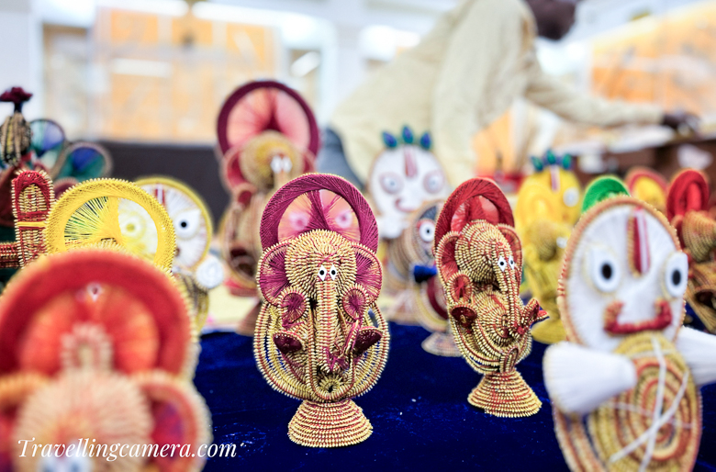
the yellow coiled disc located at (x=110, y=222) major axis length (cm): 6.5
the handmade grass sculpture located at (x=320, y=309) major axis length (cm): 14.6
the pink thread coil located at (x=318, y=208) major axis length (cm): 5.8
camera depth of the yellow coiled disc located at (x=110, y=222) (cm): 40.0
